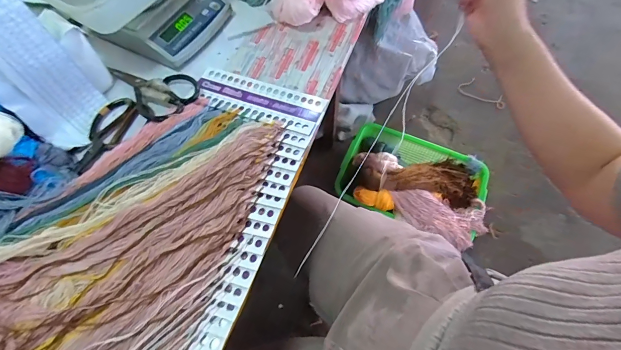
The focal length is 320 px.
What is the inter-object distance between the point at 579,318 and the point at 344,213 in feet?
1.447

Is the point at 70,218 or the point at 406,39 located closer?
the point at 70,218

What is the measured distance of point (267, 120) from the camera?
1.765 ft

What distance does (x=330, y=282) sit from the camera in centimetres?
55.0

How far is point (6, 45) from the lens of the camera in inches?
17.77

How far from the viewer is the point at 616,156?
1.214ft

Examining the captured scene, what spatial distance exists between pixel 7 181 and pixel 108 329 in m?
0.238

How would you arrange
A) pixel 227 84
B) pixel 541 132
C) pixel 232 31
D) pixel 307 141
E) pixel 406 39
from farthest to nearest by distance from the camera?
1. pixel 406 39
2. pixel 232 31
3. pixel 227 84
4. pixel 307 141
5. pixel 541 132

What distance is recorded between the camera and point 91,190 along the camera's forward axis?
451mm

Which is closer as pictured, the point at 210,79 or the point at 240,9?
the point at 210,79

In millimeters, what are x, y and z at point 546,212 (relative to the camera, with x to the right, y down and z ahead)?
(808, 128, 1096)

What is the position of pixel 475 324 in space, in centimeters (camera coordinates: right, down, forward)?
(14.7, 13.3, 28.5)

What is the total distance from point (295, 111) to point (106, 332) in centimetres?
40.5

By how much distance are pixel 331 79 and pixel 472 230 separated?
675 millimetres

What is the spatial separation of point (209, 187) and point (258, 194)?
71 mm

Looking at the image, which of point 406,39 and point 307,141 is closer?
point 307,141

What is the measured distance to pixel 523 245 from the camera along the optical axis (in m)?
1.060

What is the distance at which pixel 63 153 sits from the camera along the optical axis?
1.691ft

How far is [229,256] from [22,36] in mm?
438

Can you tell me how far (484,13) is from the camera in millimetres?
408

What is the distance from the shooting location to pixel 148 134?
1.678 feet

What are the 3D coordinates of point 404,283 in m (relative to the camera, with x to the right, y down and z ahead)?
(0.133, 0.153, 0.452)

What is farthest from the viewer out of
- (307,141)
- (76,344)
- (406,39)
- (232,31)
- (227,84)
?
(406,39)
